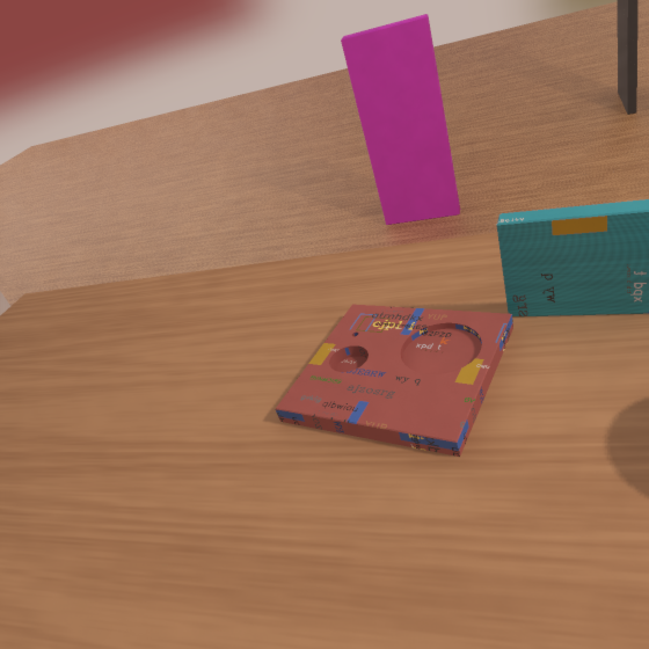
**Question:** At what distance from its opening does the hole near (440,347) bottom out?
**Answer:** 0.4 cm

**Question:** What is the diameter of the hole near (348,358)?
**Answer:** 2.3 cm

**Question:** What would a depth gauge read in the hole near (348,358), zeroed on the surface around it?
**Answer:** 0.8 cm

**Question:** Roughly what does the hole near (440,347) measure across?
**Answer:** 4.4 cm

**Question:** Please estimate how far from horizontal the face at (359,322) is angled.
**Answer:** 0 deg

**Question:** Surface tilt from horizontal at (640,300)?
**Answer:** 90 deg

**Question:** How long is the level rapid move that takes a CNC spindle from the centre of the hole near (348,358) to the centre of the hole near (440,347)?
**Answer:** 5.2 cm

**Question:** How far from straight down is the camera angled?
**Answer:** 57 deg

